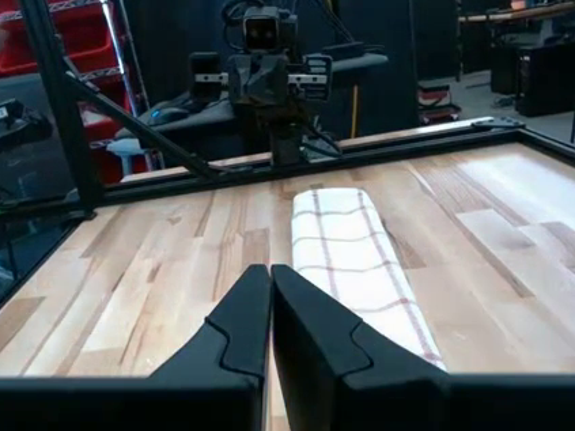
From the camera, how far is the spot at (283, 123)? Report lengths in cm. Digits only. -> 74.2
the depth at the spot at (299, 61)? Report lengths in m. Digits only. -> 0.605
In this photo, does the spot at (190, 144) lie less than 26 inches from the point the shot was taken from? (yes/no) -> No
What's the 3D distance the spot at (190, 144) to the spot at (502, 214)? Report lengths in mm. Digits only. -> 920
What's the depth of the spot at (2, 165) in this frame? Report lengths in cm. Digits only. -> 104.0
